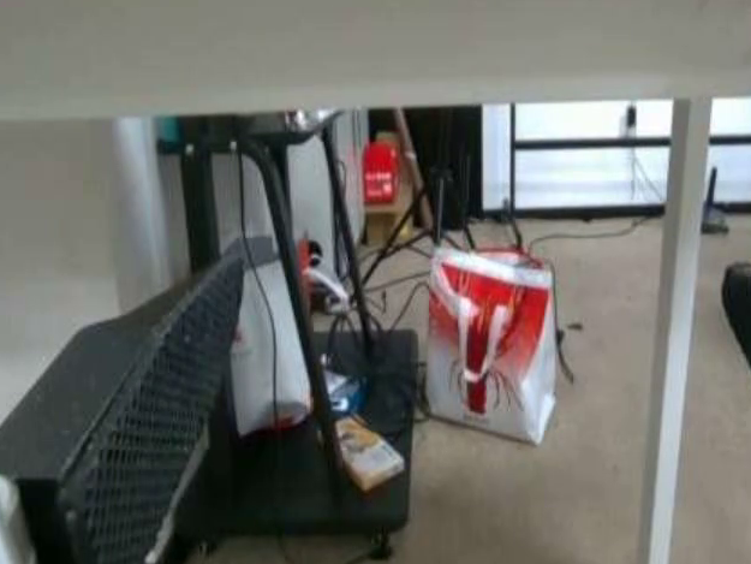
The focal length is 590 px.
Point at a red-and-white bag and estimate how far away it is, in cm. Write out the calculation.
Position in the image: (490, 369)
Opposite edges: (428, 343), (556, 348)
Size in the image = sqrt((556 - 428)^2 + (348 - 343)^2) = 128 px
Actual size ≈ 30.0 cm
Depth = focal length * actual size / size in the image = 590 * 30.0 / 128 = 138.3 cm
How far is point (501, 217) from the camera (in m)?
2.985
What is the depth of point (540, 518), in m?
1.147
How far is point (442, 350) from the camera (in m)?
1.388
